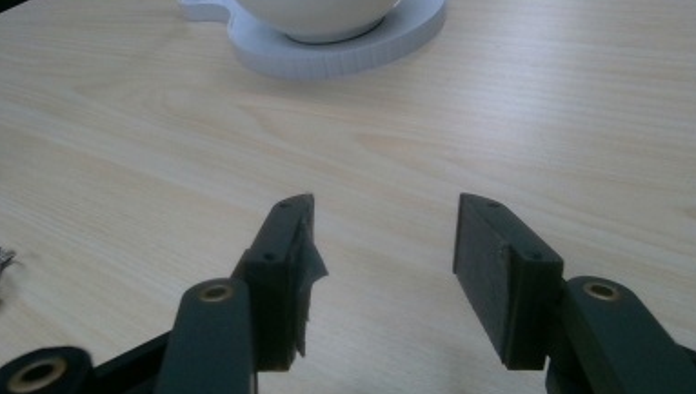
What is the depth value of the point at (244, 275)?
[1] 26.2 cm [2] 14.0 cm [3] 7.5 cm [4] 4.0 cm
[3]
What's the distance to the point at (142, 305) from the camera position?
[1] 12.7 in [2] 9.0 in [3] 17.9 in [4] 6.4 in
[4]
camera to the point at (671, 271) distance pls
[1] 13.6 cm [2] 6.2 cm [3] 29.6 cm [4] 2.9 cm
[1]
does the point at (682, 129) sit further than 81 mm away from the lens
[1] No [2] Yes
[2]
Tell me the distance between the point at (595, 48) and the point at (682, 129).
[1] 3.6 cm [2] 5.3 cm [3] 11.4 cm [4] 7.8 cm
[4]
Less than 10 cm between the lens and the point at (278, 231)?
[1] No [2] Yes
[2]
